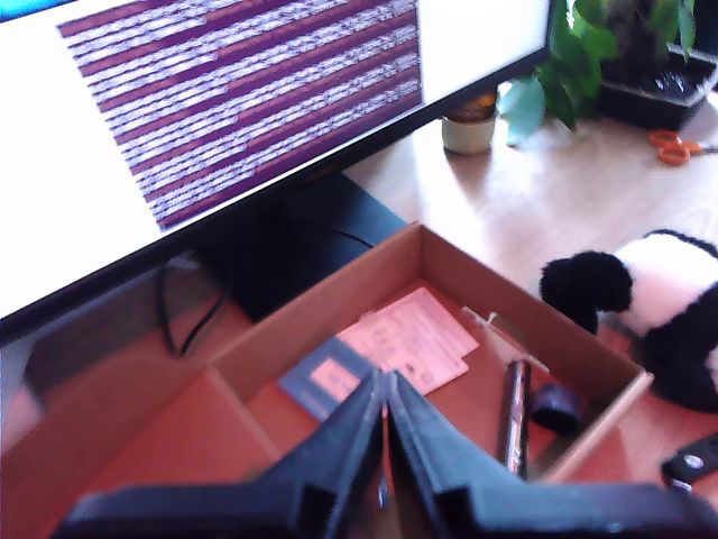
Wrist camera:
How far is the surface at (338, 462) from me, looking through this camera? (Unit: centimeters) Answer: The surface at (338, 462) sits about 9cm away.
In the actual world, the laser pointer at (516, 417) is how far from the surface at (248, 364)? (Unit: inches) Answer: roughly 8in
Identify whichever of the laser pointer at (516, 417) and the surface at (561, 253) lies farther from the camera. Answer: the surface at (561, 253)
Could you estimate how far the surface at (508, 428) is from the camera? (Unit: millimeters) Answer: Looks like 351mm.
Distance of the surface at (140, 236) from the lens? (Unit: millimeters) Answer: 320mm from the camera.
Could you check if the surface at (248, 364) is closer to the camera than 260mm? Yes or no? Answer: No
